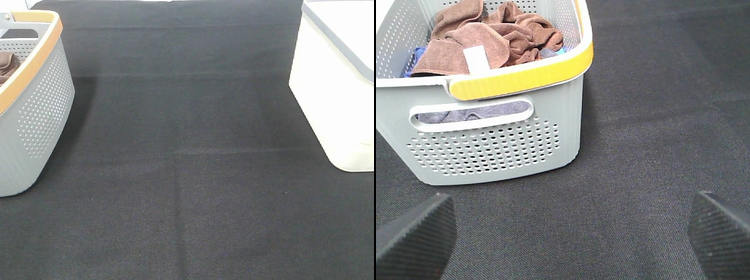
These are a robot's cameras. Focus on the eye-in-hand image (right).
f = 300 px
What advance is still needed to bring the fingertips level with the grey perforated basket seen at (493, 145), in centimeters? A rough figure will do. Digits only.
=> 23
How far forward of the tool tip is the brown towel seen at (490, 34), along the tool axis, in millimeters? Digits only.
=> 355
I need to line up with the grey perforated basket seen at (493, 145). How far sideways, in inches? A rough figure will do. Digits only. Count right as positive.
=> -4
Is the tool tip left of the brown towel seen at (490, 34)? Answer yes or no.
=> No.
